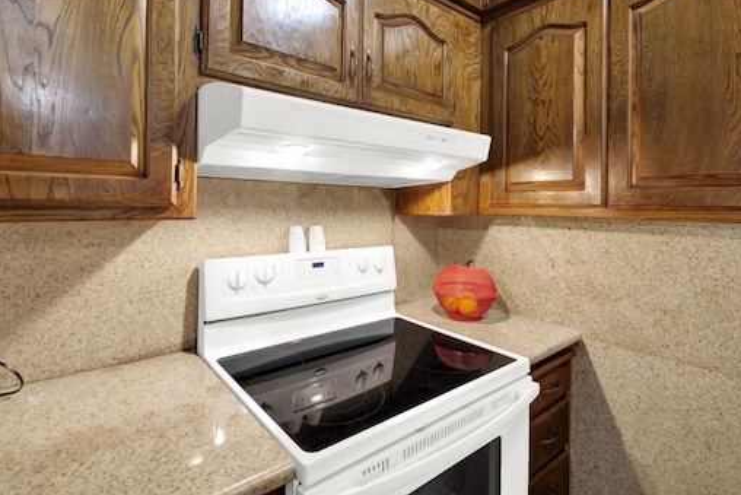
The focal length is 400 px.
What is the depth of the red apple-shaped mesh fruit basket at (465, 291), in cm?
144.6
